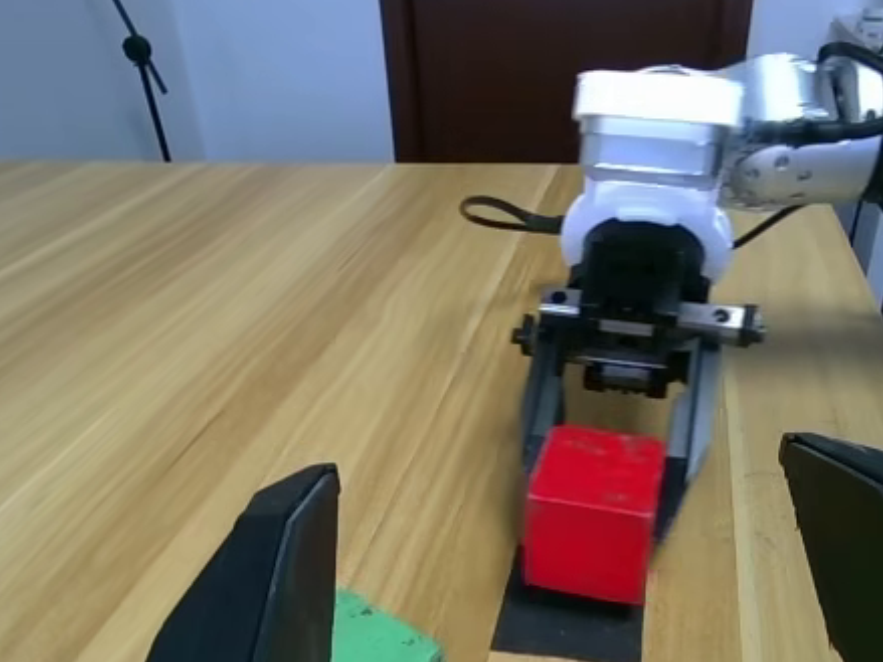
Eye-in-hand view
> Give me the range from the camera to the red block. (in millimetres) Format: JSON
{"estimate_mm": 256}
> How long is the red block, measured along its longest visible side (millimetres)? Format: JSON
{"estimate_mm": 56}
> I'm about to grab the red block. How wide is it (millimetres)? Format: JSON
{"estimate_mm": 39}
